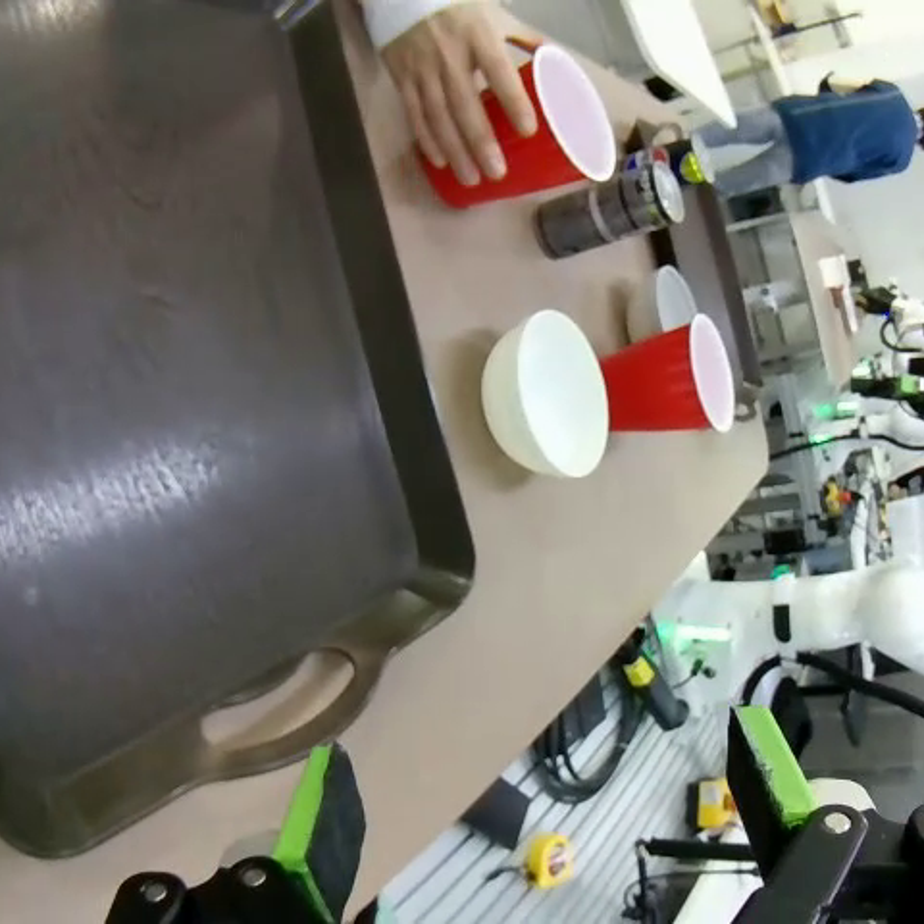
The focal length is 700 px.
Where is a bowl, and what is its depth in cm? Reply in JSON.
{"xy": [543, 389], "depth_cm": 45.0}
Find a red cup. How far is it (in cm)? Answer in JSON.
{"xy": [672, 380], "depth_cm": 50.8}
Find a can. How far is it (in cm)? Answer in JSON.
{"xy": [634, 203], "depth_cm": 49.9}
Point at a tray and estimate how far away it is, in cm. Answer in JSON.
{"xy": [176, 466], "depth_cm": 28.0}
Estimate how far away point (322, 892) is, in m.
0.094
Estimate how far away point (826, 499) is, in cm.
213.3
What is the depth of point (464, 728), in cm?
42.3
